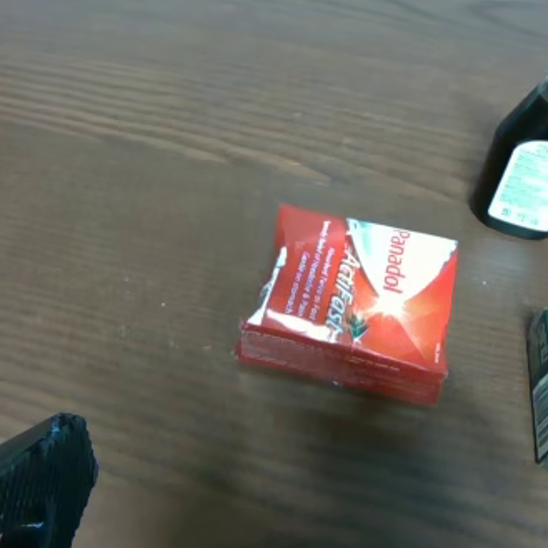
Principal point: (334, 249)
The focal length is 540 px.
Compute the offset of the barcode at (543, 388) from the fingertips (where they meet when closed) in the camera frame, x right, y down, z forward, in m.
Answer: [0.087, 0.024, 0.128]
